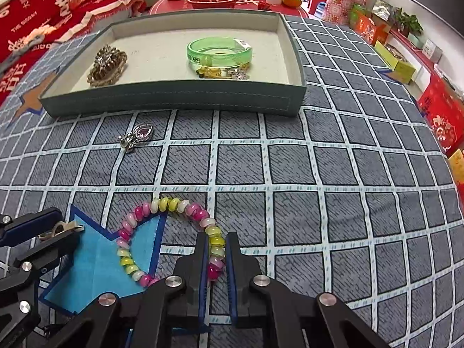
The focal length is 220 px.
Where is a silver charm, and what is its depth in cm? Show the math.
Pixel: (141, 132)
Opposite edges: (120, 146), (153, 127)
Span in pixels = √((153 − 120)² + (146 − 127)²) = 38 px
Real span ≈ 3.3 cm
Depth = focal length × real span / span in pixels = 220 × 3.3 / 38 = 19.1 cm
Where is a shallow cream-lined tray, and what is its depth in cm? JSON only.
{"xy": [280, 69], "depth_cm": 21.8}
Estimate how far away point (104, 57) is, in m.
0.218
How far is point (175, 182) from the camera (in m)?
0.156
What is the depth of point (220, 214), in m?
0.144
